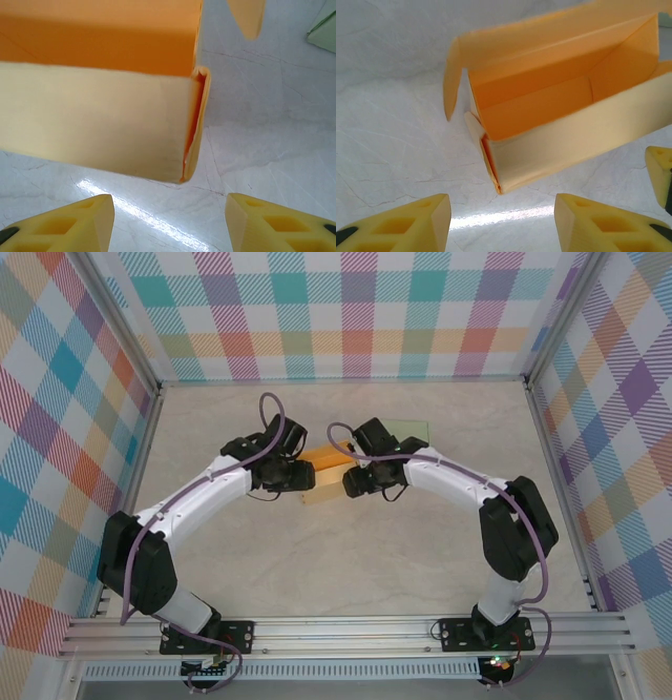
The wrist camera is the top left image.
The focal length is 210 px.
If we only count the gripper's forward direction, how far is the green sheet at pixel (324, 29) from the fingertips?
8.3 centimetres
To aim at the green sheet at pixel (324, 29), where should the TCP go, across and up or down?
right 10.3 centimetres, up 7.1 centimetres
